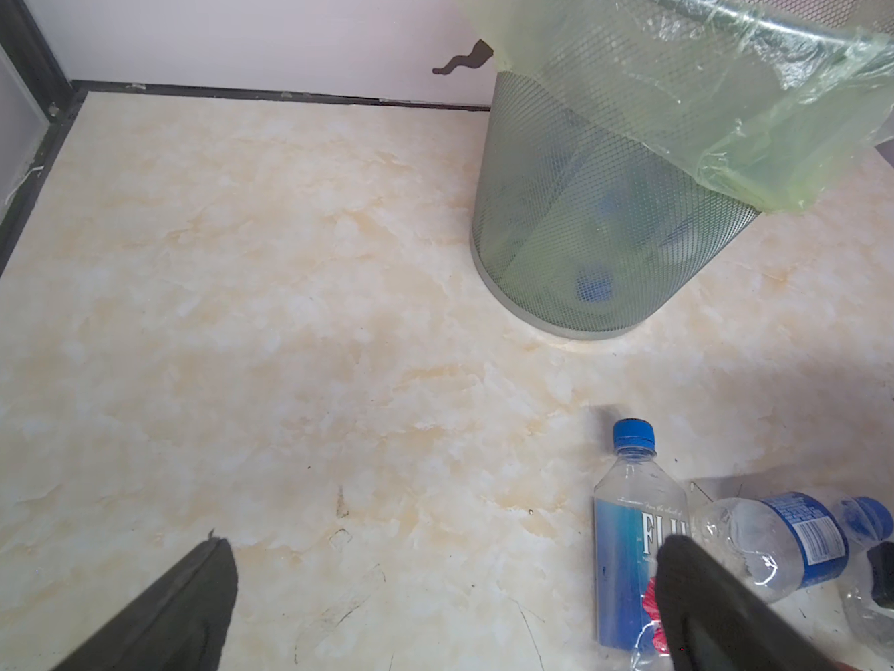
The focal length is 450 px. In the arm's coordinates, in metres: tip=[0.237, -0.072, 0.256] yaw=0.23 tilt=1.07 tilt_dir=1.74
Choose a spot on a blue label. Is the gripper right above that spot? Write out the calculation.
Blue label: at (814, 528)
Going straight down, the gripper lands at: (398, 619)
Error right in the picture ≈ 0.284 m
Error up in the picture ≈ 0.045 m
Picture right, in the arm's axes = (cos(yaw), sin(yaw)) = (cos(0.23), sin(0.23)) = (0.974, 0.228)
Picture up, in the arm's axes = (-sin(yaw), cos(yaw)) = (-0.228, 0.974)
Move = error right × picture right + error up × picture up = 0.284 × (0.974, 0.228) + 0.045 × (-0.228, 0.974) = (0.266, 0.109) m
Target = tip + move = (0.237, -0.072) + (0.266, 0.109) = (0.503, 0.037) m
Length of the move = √(0.266² + 0.109²) = 0.287 m
Lined up (within 0.02 m)? 0.287 ≥ 0.02, so no
